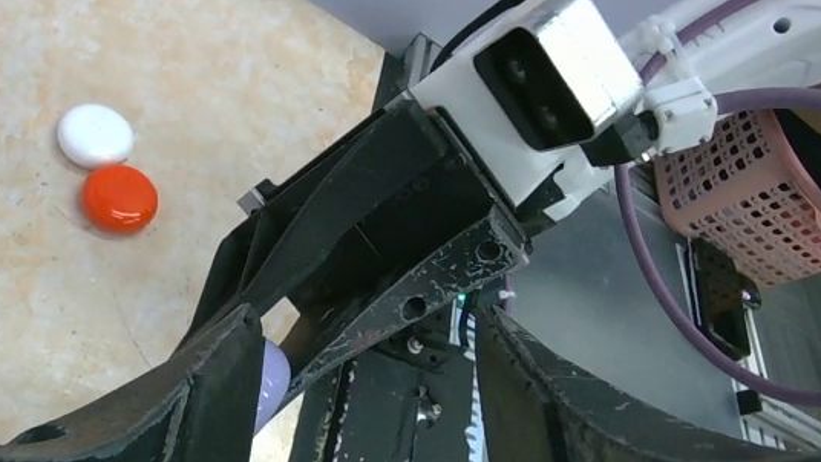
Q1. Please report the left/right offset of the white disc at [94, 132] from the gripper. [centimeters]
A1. Left: 19.0 centimeters.

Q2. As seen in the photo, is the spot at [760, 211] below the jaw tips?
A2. No.

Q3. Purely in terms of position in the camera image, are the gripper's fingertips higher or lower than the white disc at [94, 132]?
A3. Lower.

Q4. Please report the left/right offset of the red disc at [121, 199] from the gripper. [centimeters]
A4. Left: 16.5 centimeters.

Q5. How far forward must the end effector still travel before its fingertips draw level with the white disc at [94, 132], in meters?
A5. Around 0.238 meters.

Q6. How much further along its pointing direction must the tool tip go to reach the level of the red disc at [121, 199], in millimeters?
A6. Around 194 millimeters.

